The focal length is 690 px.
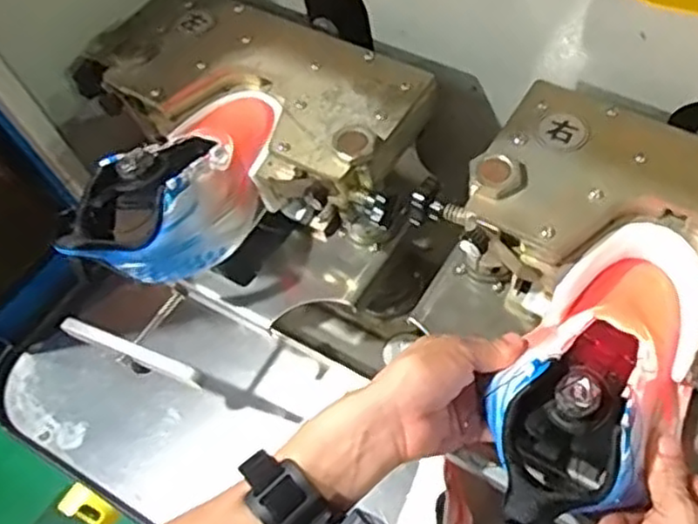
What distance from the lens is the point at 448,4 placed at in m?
0.614

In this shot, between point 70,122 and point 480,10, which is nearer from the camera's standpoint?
point 480,10

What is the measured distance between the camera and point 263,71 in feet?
2.162

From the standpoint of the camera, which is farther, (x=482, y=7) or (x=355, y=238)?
(x=355, y=238)

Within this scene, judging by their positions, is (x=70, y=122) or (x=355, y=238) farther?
(x=70, y=122)

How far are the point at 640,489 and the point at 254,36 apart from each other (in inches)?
20.47

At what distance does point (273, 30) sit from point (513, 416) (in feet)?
1.448

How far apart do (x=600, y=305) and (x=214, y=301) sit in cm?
34.5

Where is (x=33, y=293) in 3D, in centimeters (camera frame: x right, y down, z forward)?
(-34.0, 3.5, 82.0)

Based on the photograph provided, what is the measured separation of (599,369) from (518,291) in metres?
0.120

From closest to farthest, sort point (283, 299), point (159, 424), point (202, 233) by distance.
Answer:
1. point (202, 233)
2. point (283, 299)
3. point (159, 424)

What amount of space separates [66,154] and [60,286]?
6.82 inches

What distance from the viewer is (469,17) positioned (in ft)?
2.001

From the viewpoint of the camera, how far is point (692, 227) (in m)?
0.463

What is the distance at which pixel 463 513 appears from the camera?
53.8cm

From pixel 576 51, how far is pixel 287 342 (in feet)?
1.385

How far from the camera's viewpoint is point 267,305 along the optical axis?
634 mm

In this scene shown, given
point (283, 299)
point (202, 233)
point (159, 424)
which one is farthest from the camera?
point (159, 424)

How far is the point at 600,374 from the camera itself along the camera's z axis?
1.430 ft

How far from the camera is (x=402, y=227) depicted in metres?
0.644

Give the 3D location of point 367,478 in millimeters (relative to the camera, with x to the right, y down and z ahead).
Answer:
(12, 137, 440)

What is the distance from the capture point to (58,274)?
83.8 cm

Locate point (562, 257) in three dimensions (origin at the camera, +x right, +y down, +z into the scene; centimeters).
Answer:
(14.8, -0.3, 46.8)
